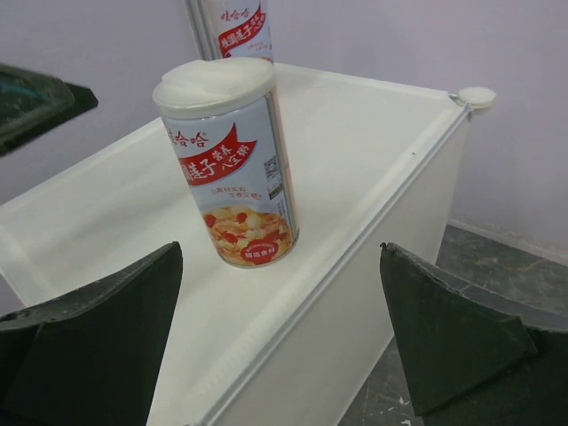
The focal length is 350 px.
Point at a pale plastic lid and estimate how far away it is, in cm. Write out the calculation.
Pixel: (200, 89)
Endpoints: (153, 92), (275, 83)
Size in the image = √((275 − 153)² + (92 − 83)²) = 122 px
Real size ≈ 6.5 cm
Depth = focal length × real size ÷ size in the image = 350 × 6.5 ÷ 122 = 18.6 cm
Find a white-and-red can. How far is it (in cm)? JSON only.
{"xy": [217, 106], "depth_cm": 16.2}
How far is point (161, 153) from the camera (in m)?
0.363
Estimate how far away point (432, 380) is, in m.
0.097
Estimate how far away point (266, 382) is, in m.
0.202
